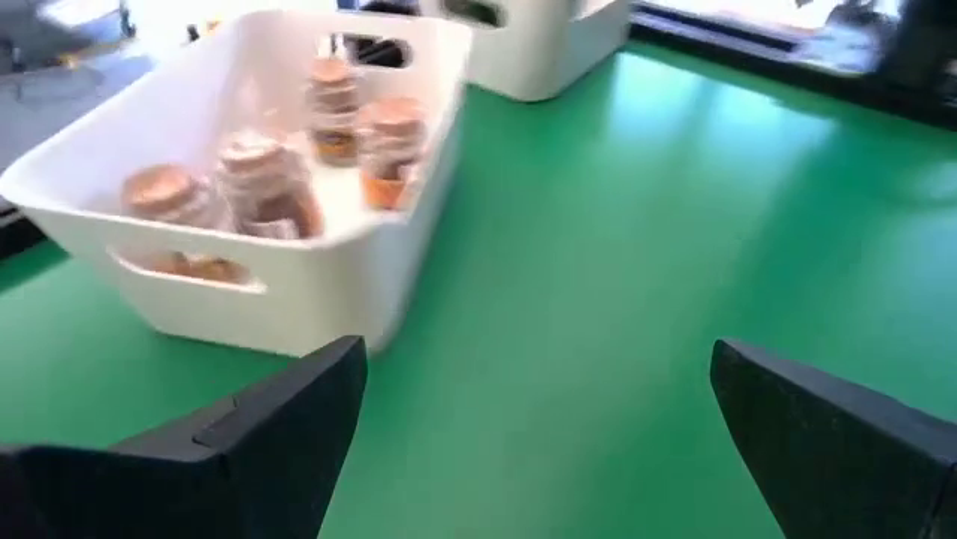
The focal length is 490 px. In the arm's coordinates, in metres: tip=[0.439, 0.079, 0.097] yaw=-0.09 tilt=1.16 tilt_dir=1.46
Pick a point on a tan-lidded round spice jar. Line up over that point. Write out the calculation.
Tan-lidded round spice jar: at (334, 84)
Spot straight below the gripper: (498, 520)
Error right in the picture ≈ -0.101 m
Error up in the picture ≈ 0.230 m
Picture right, in the arm's axes = (cos(yaw), sin(yaw)) = (cos(-0.09), sin(-0.09)) = (0.996, -0.090)
Picture up, in the arm's axes = (-sin(yaw), cos(yaw)) = (0.090, 0.996)
Move = error right · picture right + error up · picture up = -0.101 · (0.996, -0.090) + 0.230 · (0.090, 0.996) = (-0.080, 0.238) m
Target = tip + move = (0.439, 0.079) + (-0.080, 0.238) = (0.359, 0.317) m
Length of the move = √((-0.080)² + 0.238²) = 0.251 m
Lined up already (within 0.02 m)? 0.251 ≥ 0.02, so no
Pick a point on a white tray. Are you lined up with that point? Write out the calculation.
White tray: at (326, 291)
Spot straight below the gripper: (498, 520)
Error right in the picture ≈ -0.068 m
Error up in the picture ≈ 0.061 m
Picture right, in the arm's axes = (cos(yaw), sin(yaw)) = (cos(-0.09), sin(-0.09)) = (0.996, -0.090)
Picture up, in the arm's axes = (-sin(yaw), cos(yaw)) = (0.090, 0.996)
Move = error right · picture right + error up · picture up = -0.068 · (0.996, -0.090) + 0.061 · (0.090, 0.996) = (-0.062, 0.067) m
Target = tip + move = (0.439, 0.079) + (-0.062, 0.067) = (0.377, 0.146) m
Length of the move = √((-0.062)² + 0.067²) = 0.091 m
Lined up (within 0.02 m)? 0.091 ≥ 0.02, so no
